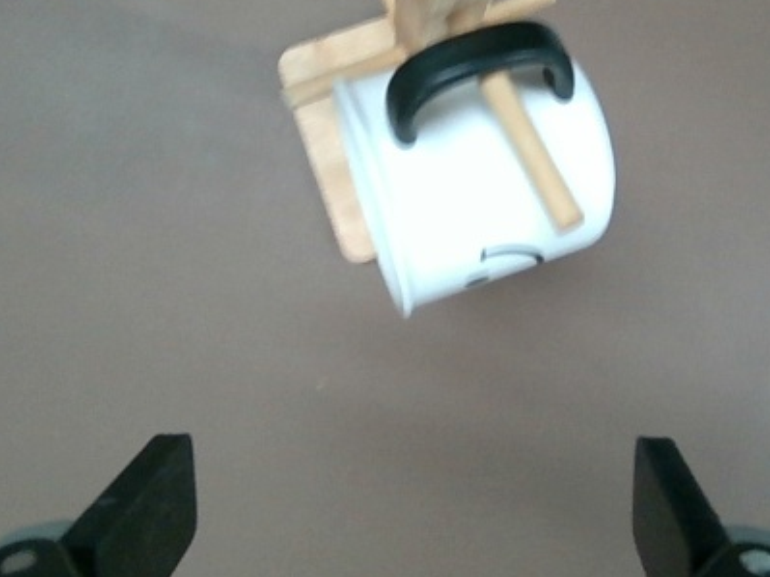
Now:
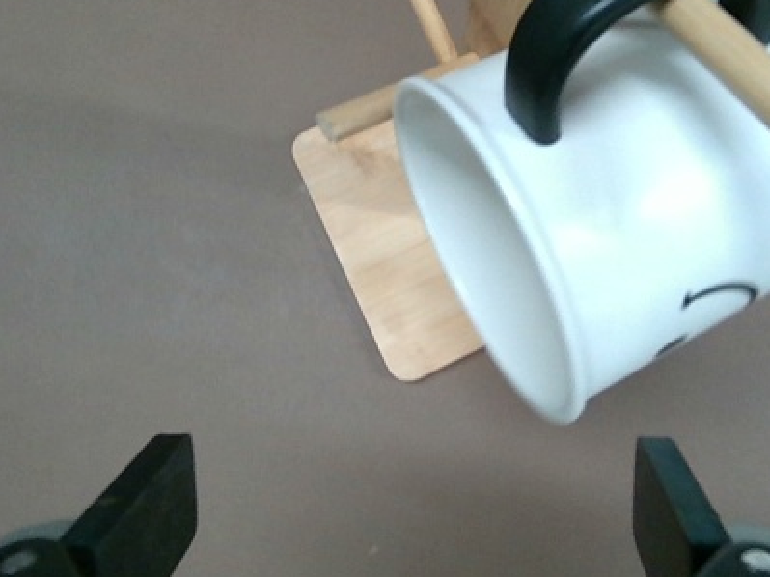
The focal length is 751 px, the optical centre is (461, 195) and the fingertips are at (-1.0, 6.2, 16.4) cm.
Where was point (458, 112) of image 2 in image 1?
[354, 117]
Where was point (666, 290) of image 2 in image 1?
[471, 248]
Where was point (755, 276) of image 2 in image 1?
[540, 247]
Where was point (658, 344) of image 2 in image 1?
[467, 280]
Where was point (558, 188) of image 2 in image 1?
[410, 176]
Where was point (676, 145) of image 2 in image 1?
[489, 161]
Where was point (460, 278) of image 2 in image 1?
[366, 211]
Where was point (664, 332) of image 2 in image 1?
[471, 274]
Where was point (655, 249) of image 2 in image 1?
[467, 225]
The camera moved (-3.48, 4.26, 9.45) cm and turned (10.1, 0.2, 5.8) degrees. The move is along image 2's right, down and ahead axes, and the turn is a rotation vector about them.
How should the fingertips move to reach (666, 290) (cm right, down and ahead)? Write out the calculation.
Match in image 1: (471, 248)
Lens distortion: small
With the camera's turn undone = (471, 248) rotated by (-10.1, -0.2, -5.8) degrees = (481, 383)
Disparity in x = 481 − 666 = -185 px
Pixels from centre = 481 − 461 = 20 px
Depth = (focal length × move right − pixels from centre × move ahead) / disparity = (751 × (-3.48) − 20 × 9.45) / (-185) = (-2613.48 − 189) / (-185) = -2802.48 / (-185) = 15.1 cm
Right of the camera = (x − centre x) × depth / focal length = (666 − 461) × 15.1 / 751 = 4.1 cm
Down from the camera = (y − centre y) × depth / focal length = (290 − 195) × 15.1 / 751 = 1.9 cm
Offset = (right, down, depth) − fingertips = (4.1, 1.9, 15.1) − (-1.0, 6.2, 16.4) = (5.1, -4.3, -1.3) cm
Is that point where the fingertips would close? no
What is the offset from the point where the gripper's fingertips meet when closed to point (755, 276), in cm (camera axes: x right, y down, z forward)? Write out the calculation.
Match in image 1: (540, 247)
Lens distortion: small
With the camera's turn undone = (540, 247) rotated by (-10.1, -0.2, -5.8) degrees = (551, 374)
Disparity in x = 551 − 755 = -204 px
Pixels from centre = 551 − 461 = 90 px
Depth = (focal length × move right − pixels from centre × move ahead) / disparity = (751 × (-3.48) − 90 × 9.45) / (-204) = (-2613.48 − 850.5) / (-204) = -3463.98 / (-204) = 17.0 cm
Right of the camera = (x − centre x) × depth / focal length = (755 − 461) × 17.0 / 751 = 6.7 cm
Down from the camera = (y − centre y) × depth / focal length = (276 − 195) × 17.0 / 751 = 1.8 cm
Offset = (right, down, depth) − fingertips = (6.7, 1.8, 17.0) − (-1.0, 6.2, 16.4) = (7.7, -4.4, 0.6) cm
Is that point where the fingertips would close? no
